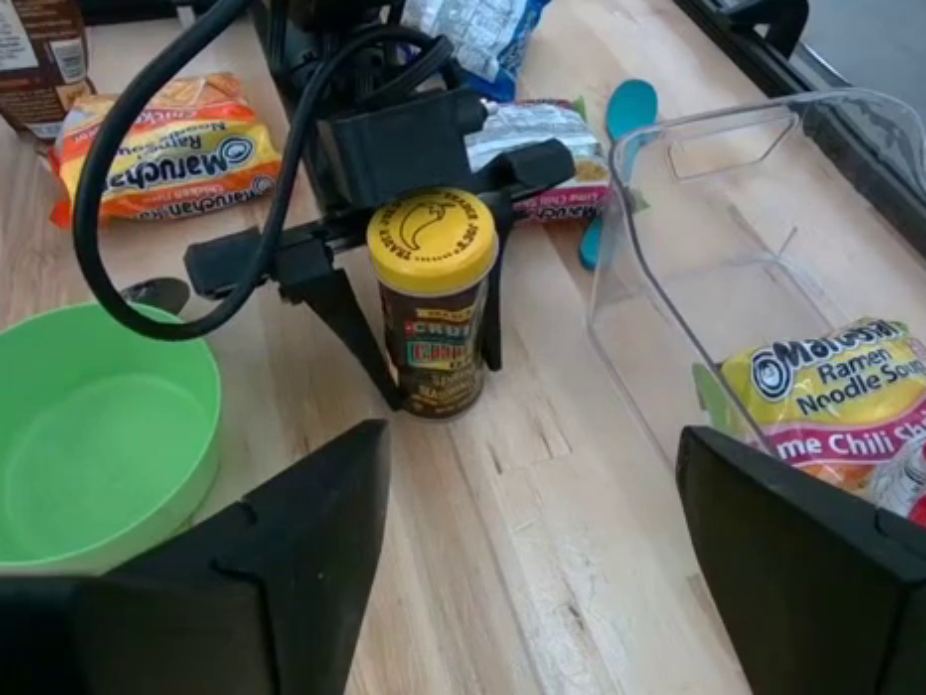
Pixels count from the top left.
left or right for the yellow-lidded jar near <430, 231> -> Hmm, left.
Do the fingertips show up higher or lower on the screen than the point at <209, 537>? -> In the picture, the fingertips appear higher than the point at <209, 537>.
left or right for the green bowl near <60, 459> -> Hmm, left.
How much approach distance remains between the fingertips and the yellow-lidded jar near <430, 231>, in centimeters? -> Estimated 14.6 centimeters.
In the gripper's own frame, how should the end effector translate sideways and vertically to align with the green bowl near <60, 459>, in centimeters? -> It's 20.3 centimeters left and 9.9 centimeters down in the gripper's frame.
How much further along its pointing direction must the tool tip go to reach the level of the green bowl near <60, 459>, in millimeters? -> 161 millimeters forward.
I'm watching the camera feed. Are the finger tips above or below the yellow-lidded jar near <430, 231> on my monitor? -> In the image, the finger tips are below the yellow-lidded jar near <430, 231>.
